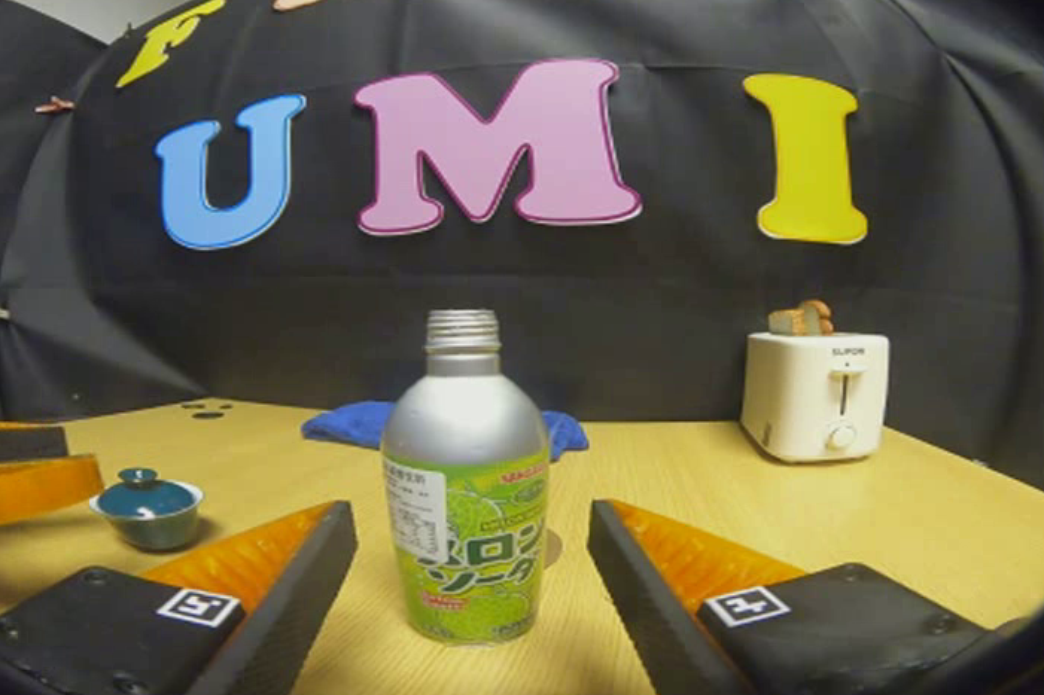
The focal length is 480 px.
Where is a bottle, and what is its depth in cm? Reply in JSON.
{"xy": [466, 441], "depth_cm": 17.8}
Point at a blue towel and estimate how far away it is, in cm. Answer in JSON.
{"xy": [355, 423], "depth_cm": 61.4}
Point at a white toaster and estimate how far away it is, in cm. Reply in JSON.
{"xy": [818, 374], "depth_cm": 38.3}
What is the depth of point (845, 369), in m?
0.364
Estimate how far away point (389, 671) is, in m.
0.176
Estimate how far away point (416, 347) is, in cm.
68.3
